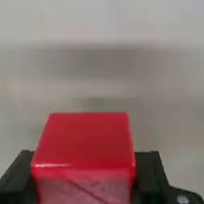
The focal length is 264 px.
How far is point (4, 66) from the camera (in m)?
0.240
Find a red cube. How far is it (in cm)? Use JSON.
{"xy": [84, 174], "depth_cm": 11.4}
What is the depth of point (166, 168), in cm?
27.0
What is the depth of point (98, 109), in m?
0.252
